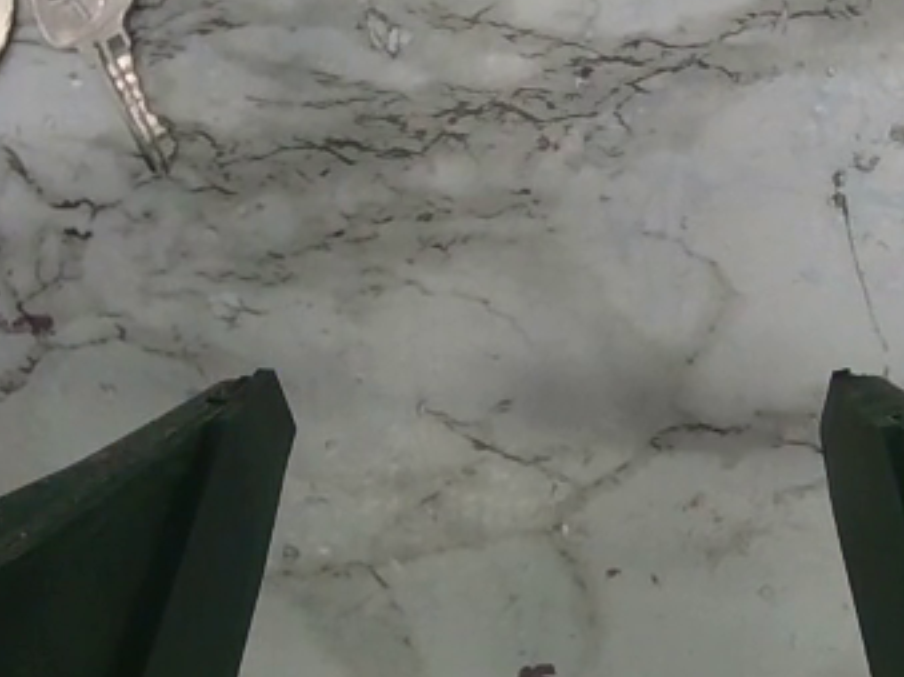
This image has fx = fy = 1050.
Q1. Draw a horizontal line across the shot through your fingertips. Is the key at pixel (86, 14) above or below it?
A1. above

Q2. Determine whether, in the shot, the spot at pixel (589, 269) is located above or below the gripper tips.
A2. above

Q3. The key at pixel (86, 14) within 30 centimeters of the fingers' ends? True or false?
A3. true

